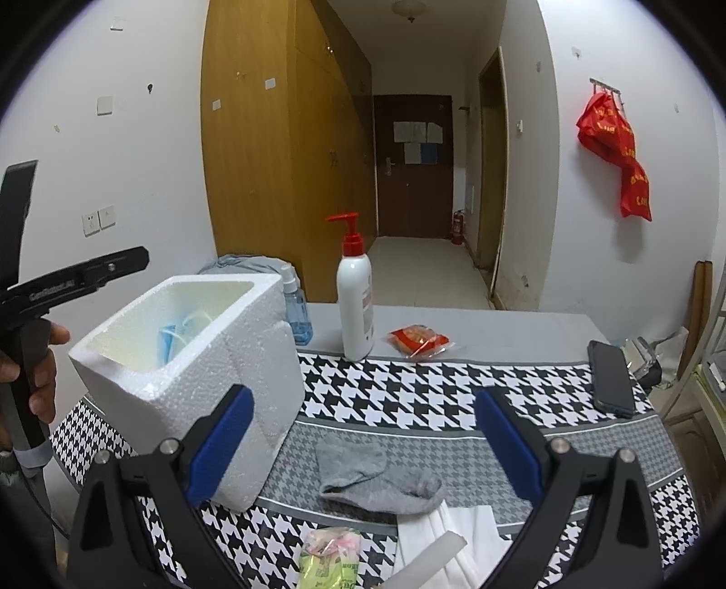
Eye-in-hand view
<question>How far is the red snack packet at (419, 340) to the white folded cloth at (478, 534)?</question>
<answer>27.0 cm</answer>
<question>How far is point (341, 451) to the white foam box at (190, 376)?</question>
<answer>16.1 cm</answer>
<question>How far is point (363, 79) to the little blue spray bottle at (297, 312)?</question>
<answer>327.7 cm</answer>
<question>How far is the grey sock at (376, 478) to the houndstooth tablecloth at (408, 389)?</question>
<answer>13.8 cm</answer>
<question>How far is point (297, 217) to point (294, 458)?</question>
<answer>134.2 cm</answer>
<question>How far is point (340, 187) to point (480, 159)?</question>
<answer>145.4 cm</answer>
